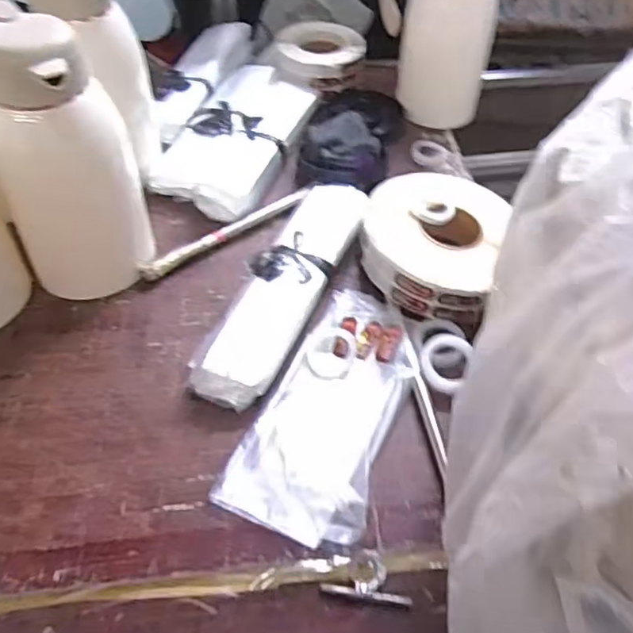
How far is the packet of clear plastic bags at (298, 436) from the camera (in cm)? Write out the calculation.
Opposite edges: (388, 308), (276, 533)
Real span ~ 24.9 cm
Span in the image = sqrt((388 - 276)**2 + (533 - 308)**2) = 251 px
Focal length ~ 620 px
Distance from the camera = focal length * real span / span in the image = 620 * 24.9 / 251 = 61.5 cm
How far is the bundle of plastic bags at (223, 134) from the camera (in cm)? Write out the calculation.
Opposite edges: (275, 69), (195, 207)
Real span ~ 23.3 cm
Span in the image = sqrt((275 - 195)**2 + (207 - 69)**2) = 160 px
Distance from the camera = focal length * real span / span in the image = 620 * 23.3 / 160 = 90.3 cm
